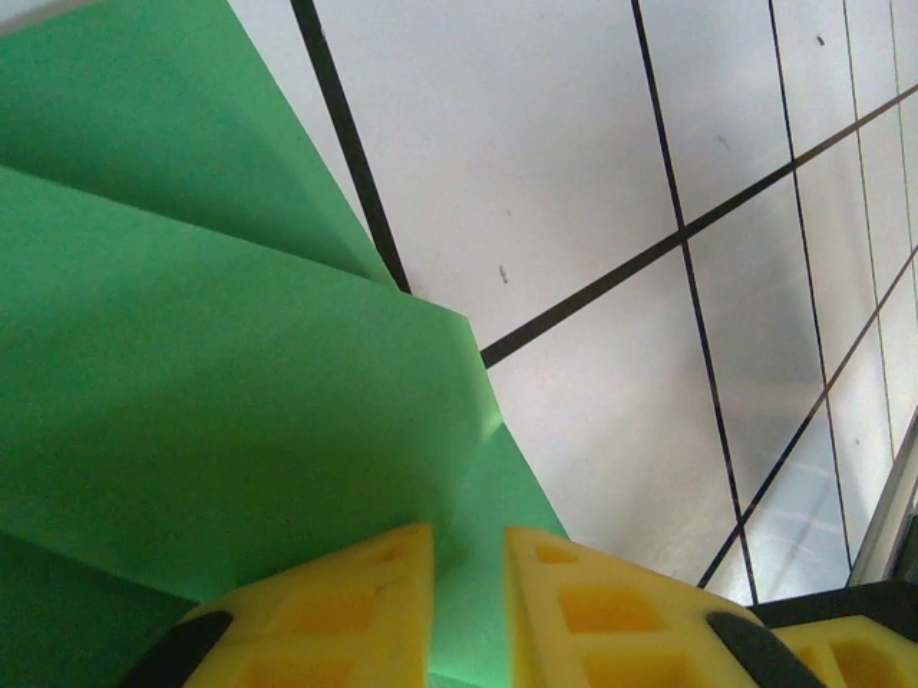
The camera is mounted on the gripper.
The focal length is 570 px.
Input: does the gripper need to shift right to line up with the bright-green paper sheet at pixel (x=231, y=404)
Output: No
